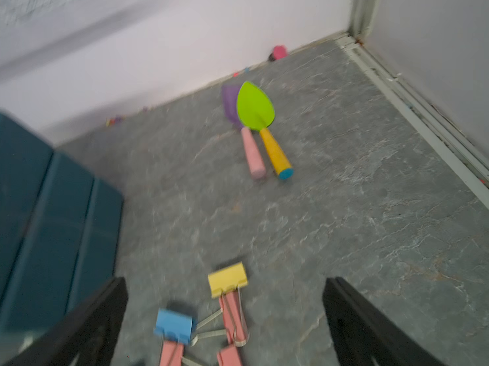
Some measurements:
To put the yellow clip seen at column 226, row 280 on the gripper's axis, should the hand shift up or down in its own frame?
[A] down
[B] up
[A] down
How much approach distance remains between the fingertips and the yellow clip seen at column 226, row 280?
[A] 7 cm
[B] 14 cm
[B] 14 cm
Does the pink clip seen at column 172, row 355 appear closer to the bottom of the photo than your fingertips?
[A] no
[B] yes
[B] yes
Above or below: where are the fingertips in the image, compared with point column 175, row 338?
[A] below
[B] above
[B] above
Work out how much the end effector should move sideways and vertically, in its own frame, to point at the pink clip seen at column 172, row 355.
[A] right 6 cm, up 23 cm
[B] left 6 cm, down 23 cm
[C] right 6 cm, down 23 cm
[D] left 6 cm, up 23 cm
[B] left 6 cm, down 23 cm
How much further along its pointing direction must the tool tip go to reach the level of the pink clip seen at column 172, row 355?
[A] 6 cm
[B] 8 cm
[B] 8 cm
